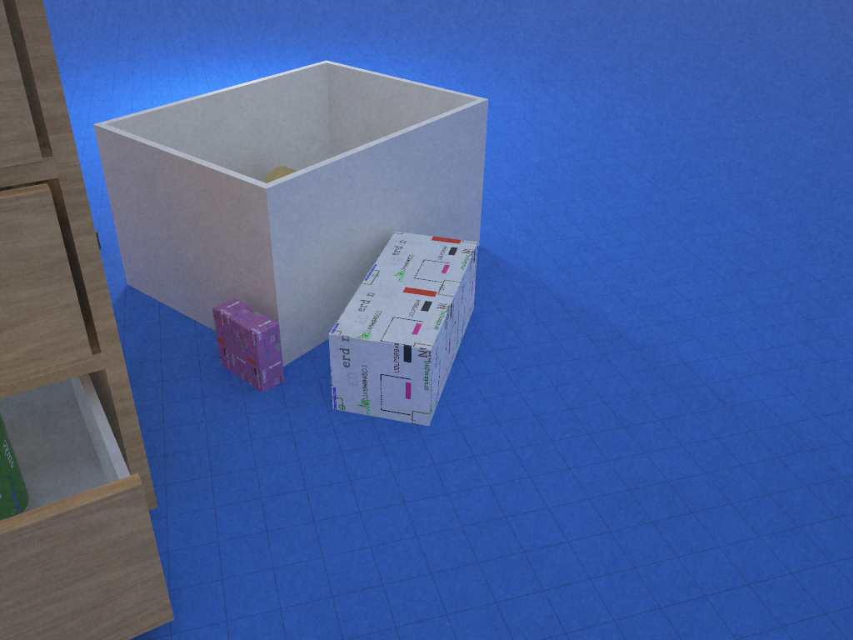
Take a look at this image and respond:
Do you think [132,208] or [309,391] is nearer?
[309,391]

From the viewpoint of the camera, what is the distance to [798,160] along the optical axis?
1.505 meters

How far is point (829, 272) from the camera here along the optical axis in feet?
3.697

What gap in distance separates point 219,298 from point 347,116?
42.8cm

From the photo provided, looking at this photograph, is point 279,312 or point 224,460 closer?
point 224,460

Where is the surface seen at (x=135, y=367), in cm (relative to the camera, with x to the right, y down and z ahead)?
(-33.3, 5.4, 89.9)

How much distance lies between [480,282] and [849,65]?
5.325 feet

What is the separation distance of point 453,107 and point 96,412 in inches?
26.08

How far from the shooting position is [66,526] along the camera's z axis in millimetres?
506

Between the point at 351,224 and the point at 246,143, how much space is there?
0.306 metres

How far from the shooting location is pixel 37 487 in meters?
0.711

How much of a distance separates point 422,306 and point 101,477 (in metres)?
0.355

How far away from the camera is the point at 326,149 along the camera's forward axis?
49.77 inches

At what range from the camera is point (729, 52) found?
221.4 cm

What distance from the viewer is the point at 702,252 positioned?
116.9 centimetres

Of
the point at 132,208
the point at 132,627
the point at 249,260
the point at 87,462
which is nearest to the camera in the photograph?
the point at 132,627

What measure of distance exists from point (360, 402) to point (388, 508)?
14.0cm

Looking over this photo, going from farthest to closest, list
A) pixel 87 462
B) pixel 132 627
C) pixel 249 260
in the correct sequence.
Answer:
pixel 249 260
pixel 87 462
pixel 132 627

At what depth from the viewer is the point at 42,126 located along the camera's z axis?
1.772 ft

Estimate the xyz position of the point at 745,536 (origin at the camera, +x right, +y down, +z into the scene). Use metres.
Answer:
(0.285, 0.193, 0.703)

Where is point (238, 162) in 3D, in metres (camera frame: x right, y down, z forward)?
(-0.269, -0.226, 1.126)

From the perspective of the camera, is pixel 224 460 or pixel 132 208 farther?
pixel 132 208

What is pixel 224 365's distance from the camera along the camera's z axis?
900mm
